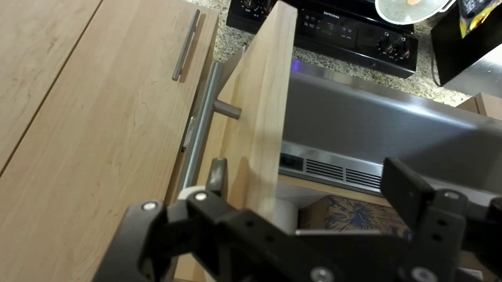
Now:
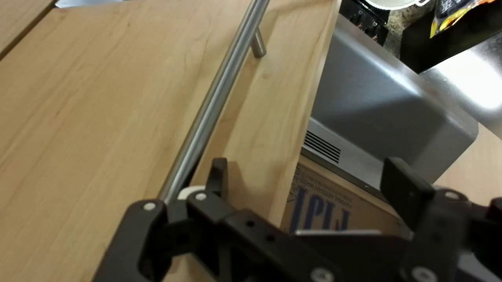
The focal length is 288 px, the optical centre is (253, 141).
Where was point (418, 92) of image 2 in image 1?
[474, 126]
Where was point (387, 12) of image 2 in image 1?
[412, 24]
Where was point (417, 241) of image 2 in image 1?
on the gripper
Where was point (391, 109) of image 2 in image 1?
[453, 143]
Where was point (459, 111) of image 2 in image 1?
out of view
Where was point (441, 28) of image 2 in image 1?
[471, 27]
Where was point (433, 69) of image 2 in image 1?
[475, 65]
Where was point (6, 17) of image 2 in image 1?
[159, 168]
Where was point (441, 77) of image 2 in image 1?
[484, 70]
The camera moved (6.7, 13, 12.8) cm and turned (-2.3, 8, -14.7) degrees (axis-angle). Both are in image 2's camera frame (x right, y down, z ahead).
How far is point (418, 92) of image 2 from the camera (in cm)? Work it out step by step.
Same point in image 1: (474, 126)
Lens distortion: small
Without the rotation = (474, 126) rotated by (2.3, -8, 14.7) degrees = (415, 163)
Shift in y = 163 - 92 = 71 px
Pixels from centre = 163 - 141 = 22 px
Depth = (focal length · move down - pixels from centre · move ahead) / shift = (288 · 13 - 22 · 12.8) / 71 = (3744 - 281.6) / 71 = 3462.4 / 71 = 48.8 cm
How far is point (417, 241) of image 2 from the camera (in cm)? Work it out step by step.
Same point in image 1: it moves with the camera, so can't triangulate
Depth ≈ 8.3 cm
